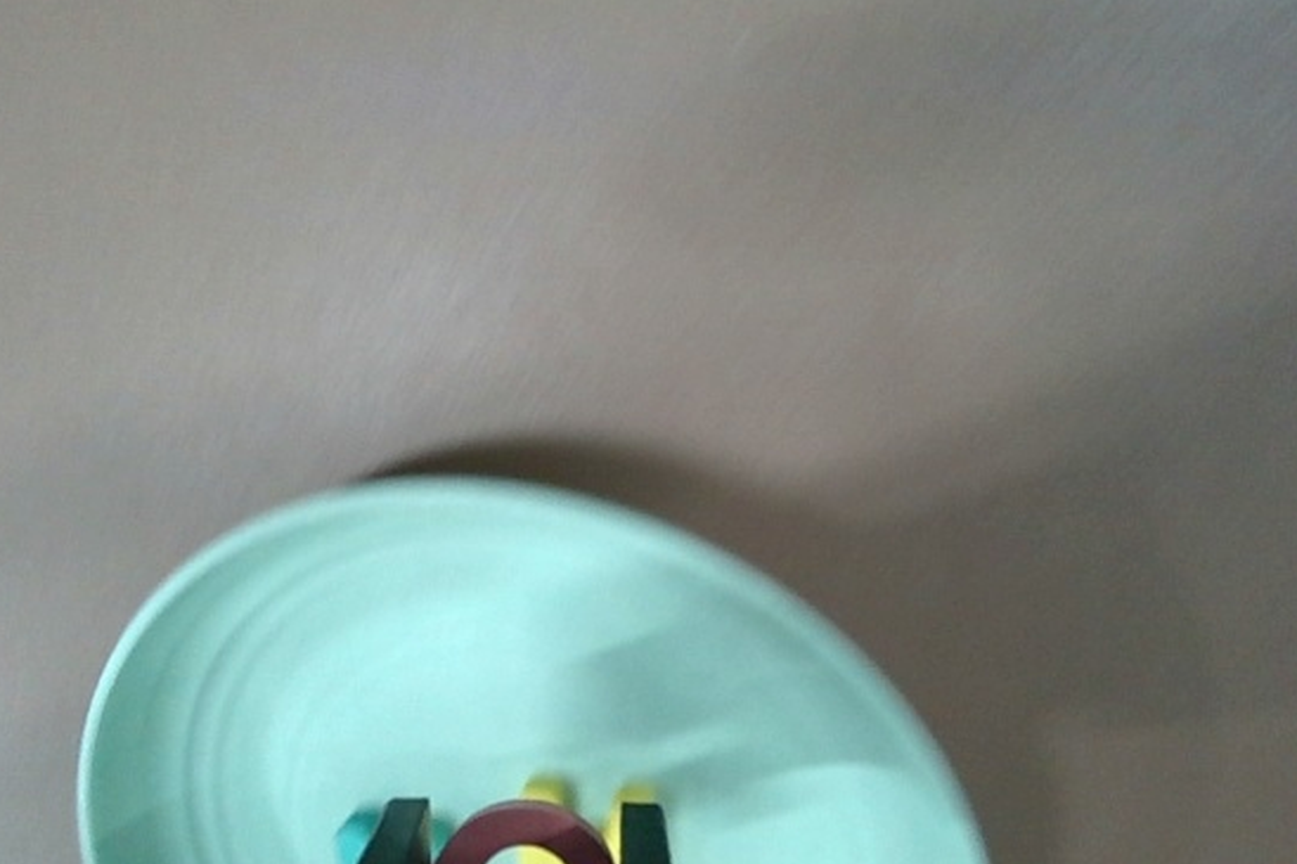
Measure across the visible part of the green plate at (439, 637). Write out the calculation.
Physical size ≈ 17.1 cm
Edge pixels: (95, 695), (942, 761)
Size in pixels = sqrt((942 - 95)^2 + (761 - 695)^2) = 850 px
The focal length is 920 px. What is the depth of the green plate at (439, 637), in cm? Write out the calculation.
Distance = focal length * physical size / size in pixels = 920 * 17.1 / 850 = 18.5 cm
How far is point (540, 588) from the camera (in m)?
0.188
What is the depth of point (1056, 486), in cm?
16.6
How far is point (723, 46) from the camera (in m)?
0.155
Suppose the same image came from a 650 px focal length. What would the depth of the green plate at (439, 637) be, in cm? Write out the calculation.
Distance = focal length * physical size / size in pixels = 650 * 17.1 / 850 = 13.1 cm
